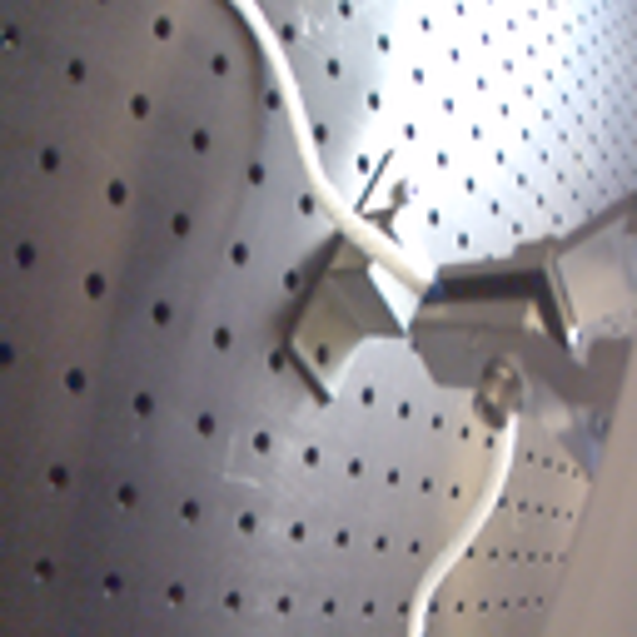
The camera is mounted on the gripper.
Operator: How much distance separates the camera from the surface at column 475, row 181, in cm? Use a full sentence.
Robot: The surface at column 475, row 181 has a depth from the camera of 27.4cm.
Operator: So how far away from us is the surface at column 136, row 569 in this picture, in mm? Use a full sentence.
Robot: The surface at column 136, row 569 sits 167mm from the camera.
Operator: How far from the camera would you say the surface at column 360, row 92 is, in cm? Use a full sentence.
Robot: Measured from the camera, the surface at column 360, row 92 is 22.4cm away.
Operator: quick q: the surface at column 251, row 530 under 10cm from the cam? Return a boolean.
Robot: False
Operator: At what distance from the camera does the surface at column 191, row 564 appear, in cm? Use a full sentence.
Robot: The distance between the lens and the surface at column 191, row 564 is 18.0cm.
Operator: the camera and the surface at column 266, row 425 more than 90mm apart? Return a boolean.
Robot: True
